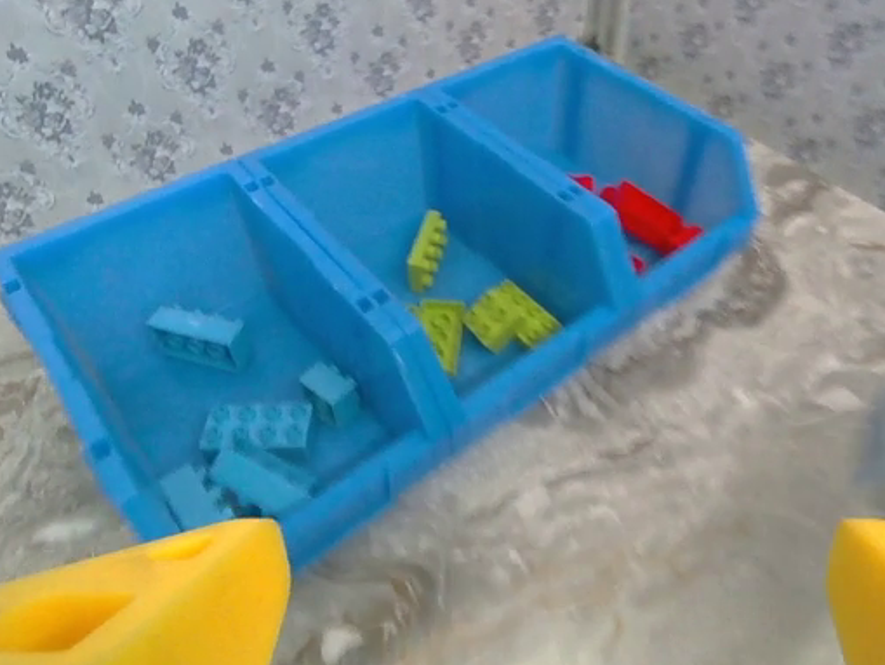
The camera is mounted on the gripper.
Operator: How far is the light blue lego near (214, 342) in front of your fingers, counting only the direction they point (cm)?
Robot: 32.7 cm
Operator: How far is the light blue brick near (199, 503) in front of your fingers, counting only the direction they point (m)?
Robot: 0.217 m
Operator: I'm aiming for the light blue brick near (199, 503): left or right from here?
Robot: left
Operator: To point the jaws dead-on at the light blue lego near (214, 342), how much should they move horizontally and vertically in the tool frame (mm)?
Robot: left: 227 mm and down: 149 mm
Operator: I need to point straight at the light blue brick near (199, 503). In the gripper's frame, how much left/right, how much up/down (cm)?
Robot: left: 19.5 cm and down: 19.0 cm
